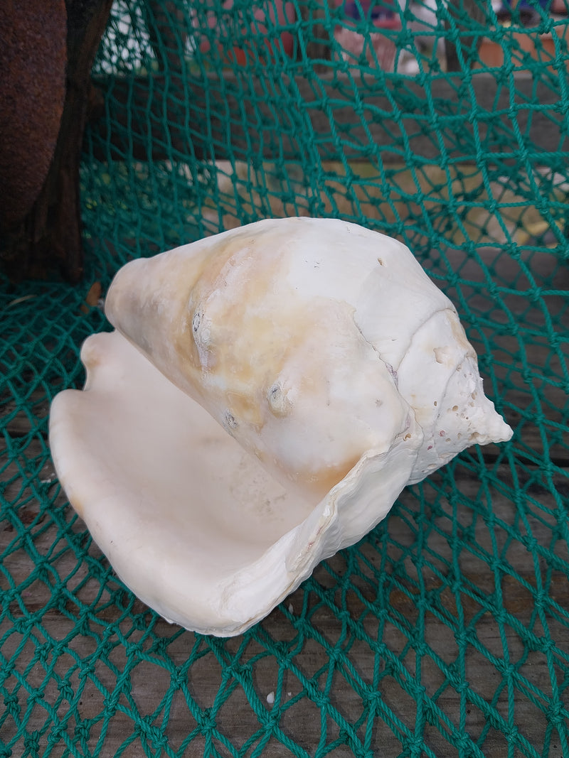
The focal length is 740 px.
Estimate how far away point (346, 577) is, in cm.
34.7
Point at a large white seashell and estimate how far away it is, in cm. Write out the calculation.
Location: (262, 411)
Endpoints: (95, 540), (429, 283)
Span in pixels = sqrt((429 - 95)**2 + (540 - 283)**2) = 421 px
Real span ~ 17.5 cm
Distance = focal length * real span / span in pixels = 740 * 17.5 / 421 = 30.8 cm
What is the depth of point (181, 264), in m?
0.339
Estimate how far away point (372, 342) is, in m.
0.299
